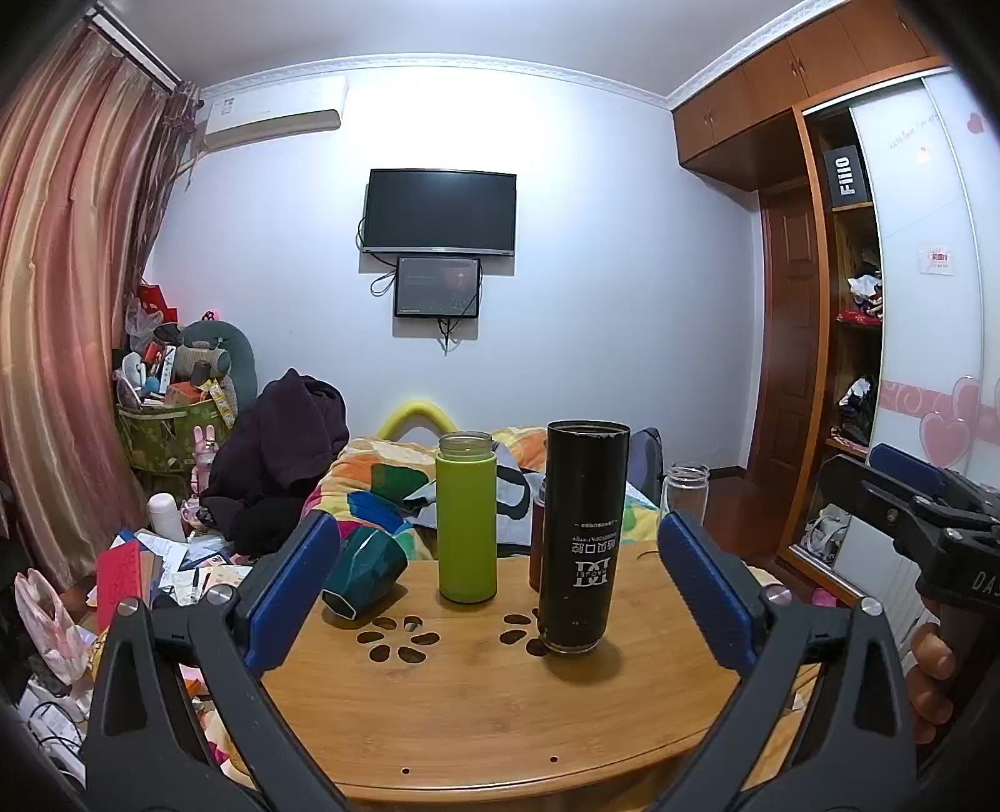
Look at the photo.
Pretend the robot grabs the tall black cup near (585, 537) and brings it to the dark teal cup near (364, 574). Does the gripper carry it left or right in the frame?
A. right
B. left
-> B
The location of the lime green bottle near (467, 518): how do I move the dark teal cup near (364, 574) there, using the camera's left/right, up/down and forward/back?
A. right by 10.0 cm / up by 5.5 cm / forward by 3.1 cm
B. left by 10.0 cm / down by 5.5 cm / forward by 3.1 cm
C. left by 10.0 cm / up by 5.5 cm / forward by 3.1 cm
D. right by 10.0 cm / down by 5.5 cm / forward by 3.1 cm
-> A
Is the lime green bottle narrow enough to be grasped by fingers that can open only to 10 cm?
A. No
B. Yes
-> B
